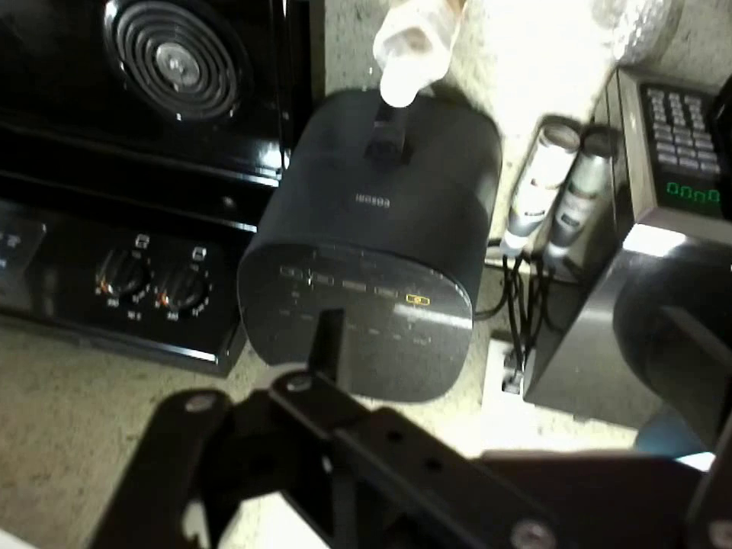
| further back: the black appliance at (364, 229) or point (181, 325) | point (181, 325) |
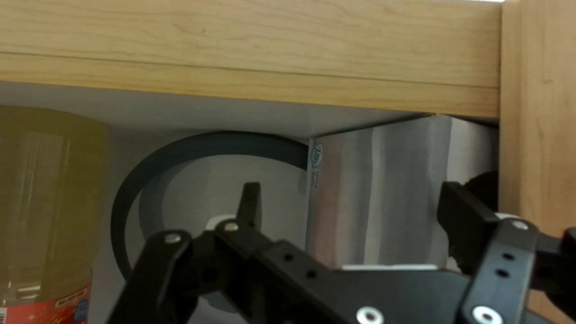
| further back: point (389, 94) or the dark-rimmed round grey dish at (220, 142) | the dark-rimmed round grey dish at (220, 142) |
